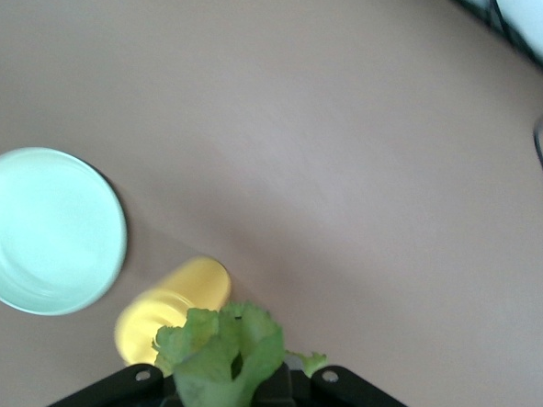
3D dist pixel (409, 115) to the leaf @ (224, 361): 0.39 meters.
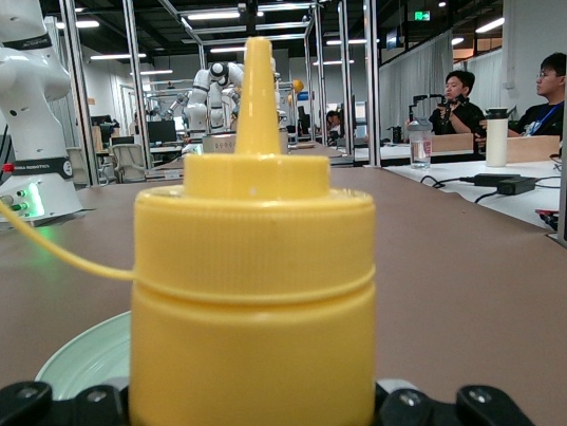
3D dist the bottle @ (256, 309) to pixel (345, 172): 1.50 meters.
